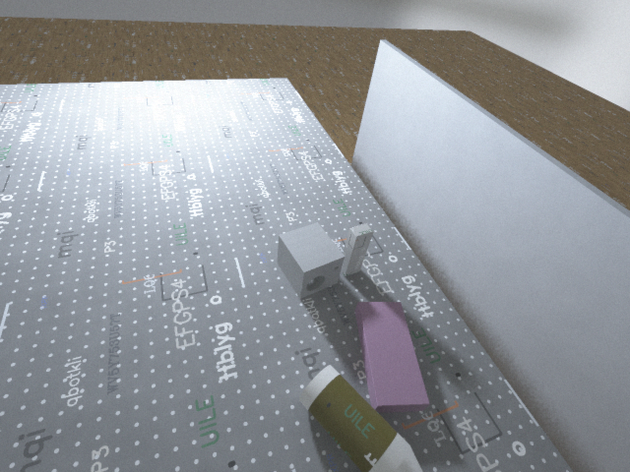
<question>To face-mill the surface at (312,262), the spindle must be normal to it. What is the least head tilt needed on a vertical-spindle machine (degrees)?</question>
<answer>0</answer>
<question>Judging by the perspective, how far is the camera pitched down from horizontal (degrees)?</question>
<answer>46</answer>
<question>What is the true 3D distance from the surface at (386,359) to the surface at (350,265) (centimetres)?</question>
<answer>14.9</answer>
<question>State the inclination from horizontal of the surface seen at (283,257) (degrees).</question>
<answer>90</answer>
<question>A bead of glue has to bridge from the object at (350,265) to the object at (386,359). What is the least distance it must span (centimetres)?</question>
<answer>6.1</answer>
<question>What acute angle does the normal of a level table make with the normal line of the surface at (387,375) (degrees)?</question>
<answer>0</answer>
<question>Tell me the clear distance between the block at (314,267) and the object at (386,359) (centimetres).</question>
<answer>5.3</answer>
